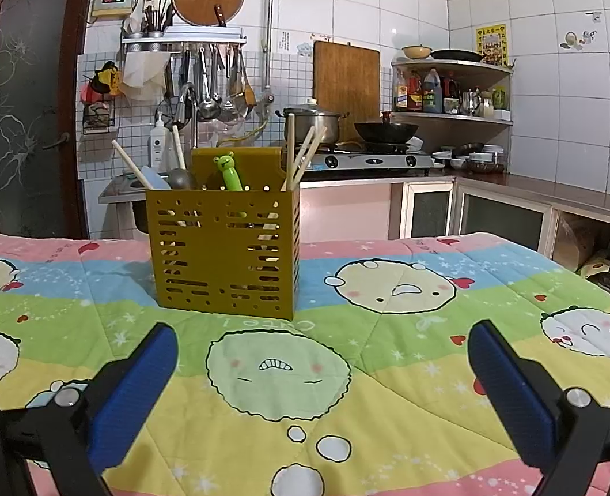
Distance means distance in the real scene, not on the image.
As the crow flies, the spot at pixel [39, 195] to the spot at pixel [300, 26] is 1.62 meters.
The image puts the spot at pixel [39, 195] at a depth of 1.38 meters.
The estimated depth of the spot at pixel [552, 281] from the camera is 0.36 meters.
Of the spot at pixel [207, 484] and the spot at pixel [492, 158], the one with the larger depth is the spot at pixel [492, 158].
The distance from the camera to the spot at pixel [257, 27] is 1.55 meters.
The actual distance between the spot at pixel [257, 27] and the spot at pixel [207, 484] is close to 1.88 meters.
